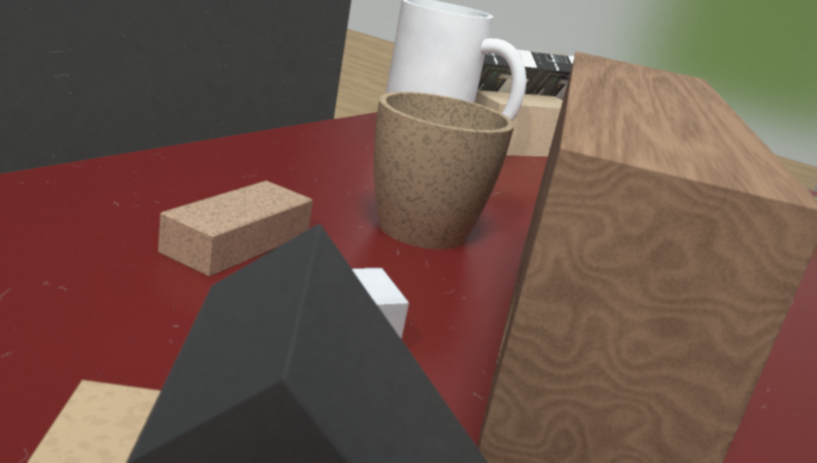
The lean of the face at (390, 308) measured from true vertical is 2°.
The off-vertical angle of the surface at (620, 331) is 0°.
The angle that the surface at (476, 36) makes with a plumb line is 0°.
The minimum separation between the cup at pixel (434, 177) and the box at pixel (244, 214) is 3.8 cm.
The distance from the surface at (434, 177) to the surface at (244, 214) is 9.3 cm.
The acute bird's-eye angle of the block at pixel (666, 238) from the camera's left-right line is 77°.
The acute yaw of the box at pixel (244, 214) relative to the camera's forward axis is 25°.
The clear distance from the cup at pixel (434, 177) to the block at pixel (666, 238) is 2.0 cm.
